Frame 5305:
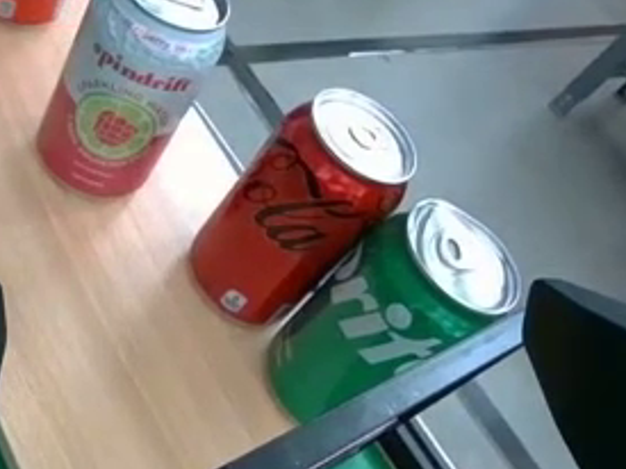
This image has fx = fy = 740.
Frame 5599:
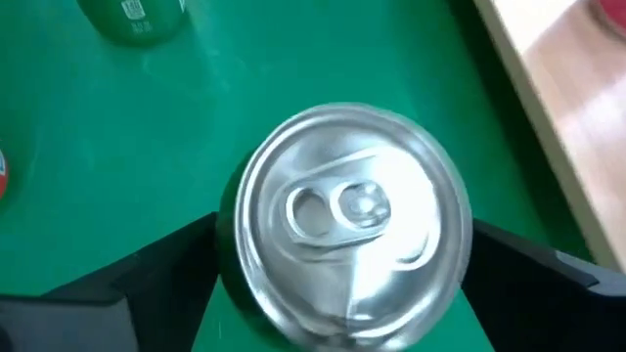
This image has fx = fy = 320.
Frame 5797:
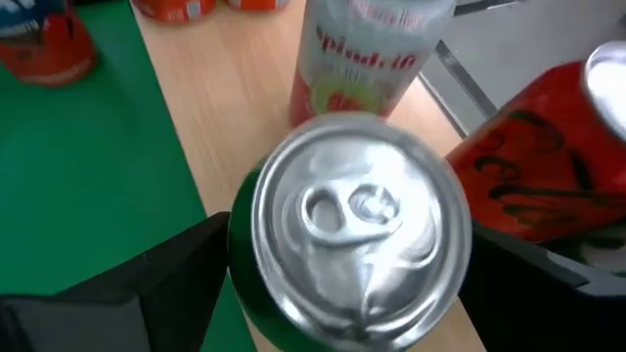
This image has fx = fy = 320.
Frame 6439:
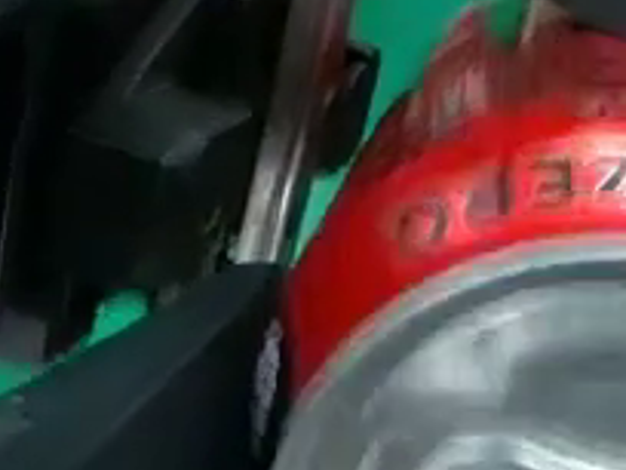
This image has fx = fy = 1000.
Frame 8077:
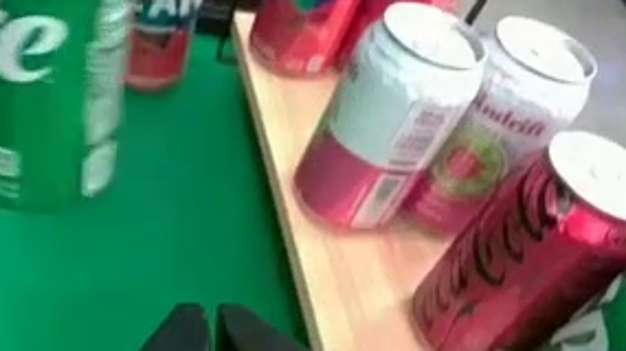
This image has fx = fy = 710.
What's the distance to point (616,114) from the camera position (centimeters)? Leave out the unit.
264.2

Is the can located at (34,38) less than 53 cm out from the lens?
yes

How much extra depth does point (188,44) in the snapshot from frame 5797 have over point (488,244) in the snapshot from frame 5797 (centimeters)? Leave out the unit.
16.0

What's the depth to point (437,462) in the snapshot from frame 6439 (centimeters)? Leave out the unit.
7.7

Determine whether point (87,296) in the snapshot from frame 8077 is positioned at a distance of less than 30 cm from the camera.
no

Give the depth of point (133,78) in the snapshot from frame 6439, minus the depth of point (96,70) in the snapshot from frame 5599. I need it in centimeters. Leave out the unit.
-8.0

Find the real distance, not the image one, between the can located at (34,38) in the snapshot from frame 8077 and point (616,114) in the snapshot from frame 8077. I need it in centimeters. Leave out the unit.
265.1

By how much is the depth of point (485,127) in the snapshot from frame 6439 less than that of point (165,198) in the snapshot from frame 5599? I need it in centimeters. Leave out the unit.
9.8

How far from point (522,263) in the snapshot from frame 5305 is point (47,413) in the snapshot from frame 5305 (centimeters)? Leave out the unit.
198.1

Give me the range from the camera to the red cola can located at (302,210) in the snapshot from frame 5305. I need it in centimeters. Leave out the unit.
32.8

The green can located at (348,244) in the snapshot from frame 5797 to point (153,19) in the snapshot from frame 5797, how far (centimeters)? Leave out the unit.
25.4

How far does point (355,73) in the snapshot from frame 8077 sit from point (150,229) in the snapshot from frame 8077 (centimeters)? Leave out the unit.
15.9

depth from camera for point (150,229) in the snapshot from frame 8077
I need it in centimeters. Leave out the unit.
43.9

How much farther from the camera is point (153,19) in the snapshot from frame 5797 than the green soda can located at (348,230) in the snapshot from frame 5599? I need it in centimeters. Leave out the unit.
17.3

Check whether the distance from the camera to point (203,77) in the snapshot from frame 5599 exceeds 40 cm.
no

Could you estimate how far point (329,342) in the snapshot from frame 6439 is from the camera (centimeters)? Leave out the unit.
8.2

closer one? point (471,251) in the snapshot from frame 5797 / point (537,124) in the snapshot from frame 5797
point (471,251) in the snapshot from frame 5797

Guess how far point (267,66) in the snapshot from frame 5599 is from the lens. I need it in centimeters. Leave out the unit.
22.6

